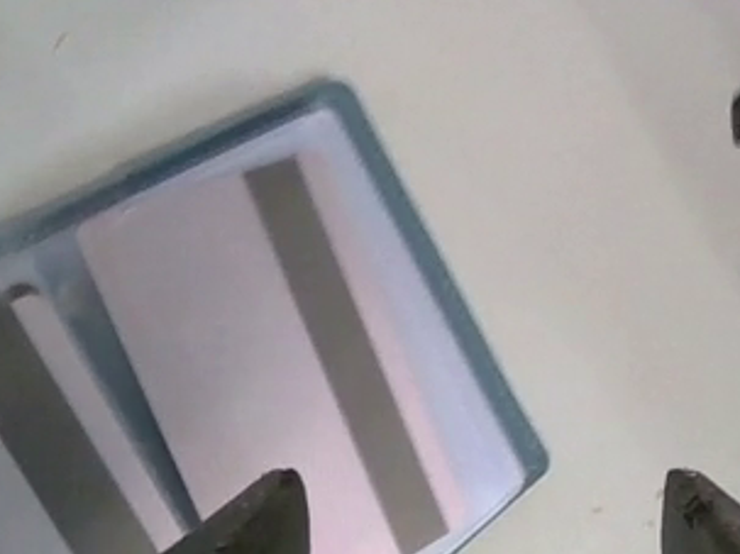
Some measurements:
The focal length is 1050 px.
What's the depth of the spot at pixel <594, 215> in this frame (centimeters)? 28.3 cm.
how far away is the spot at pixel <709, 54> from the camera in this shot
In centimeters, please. 32.5 cm.
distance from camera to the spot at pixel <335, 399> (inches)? 8.4 in.
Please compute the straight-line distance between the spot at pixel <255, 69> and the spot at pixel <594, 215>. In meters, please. 0.102 m.
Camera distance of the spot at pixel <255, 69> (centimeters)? 23.4 cm.
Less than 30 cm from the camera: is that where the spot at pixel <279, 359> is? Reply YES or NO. YES.
